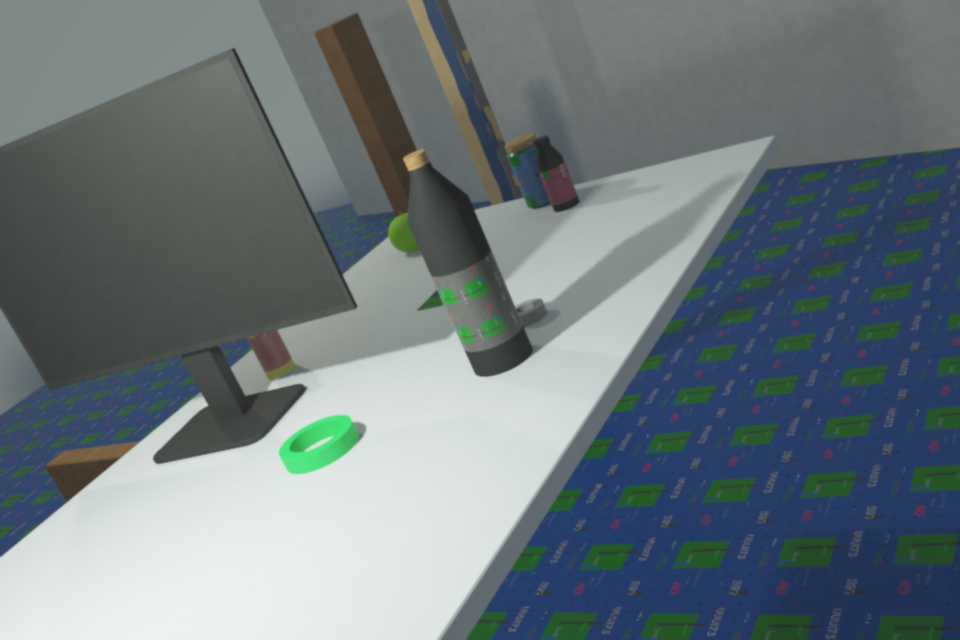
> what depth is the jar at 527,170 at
6.9 ft
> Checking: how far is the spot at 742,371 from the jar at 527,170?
4.3 ft
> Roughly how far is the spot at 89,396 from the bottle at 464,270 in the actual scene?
15.8 ft
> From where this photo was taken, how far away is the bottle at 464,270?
4.6 ft
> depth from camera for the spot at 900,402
8.7 ft
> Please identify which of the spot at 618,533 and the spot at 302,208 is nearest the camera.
the spot at 302,208
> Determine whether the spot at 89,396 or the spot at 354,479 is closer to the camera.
the spot at 354,479
